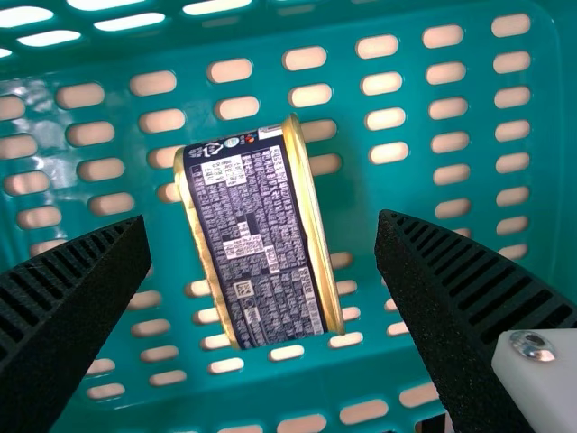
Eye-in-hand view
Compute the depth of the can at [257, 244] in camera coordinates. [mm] I'd estimate 134 mm.
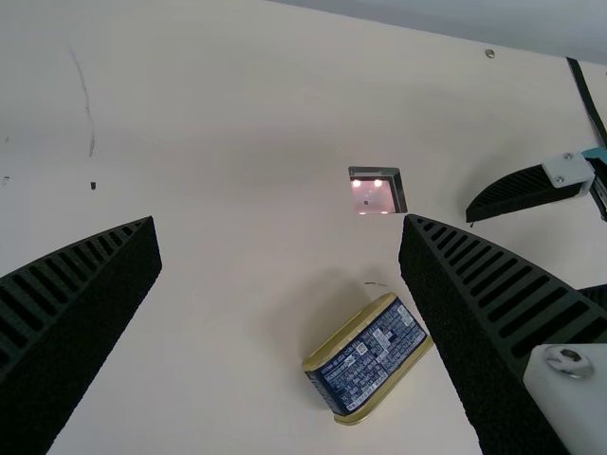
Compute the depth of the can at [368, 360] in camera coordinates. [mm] I'd estimate 273 mm.
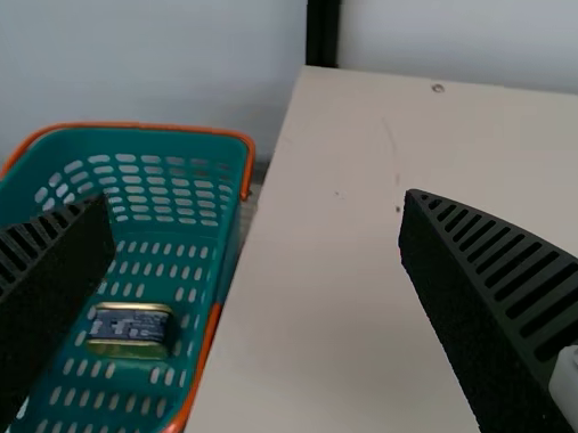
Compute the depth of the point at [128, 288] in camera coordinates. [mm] I'd estimate 609 mm.
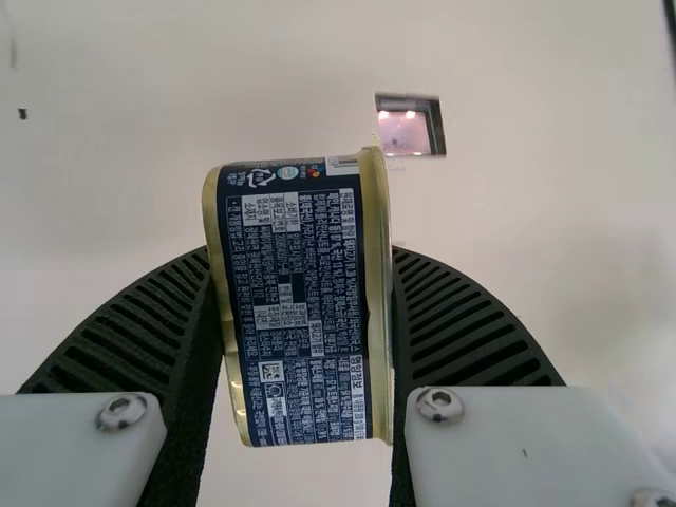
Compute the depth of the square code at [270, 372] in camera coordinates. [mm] I'd estimate 118 mm.
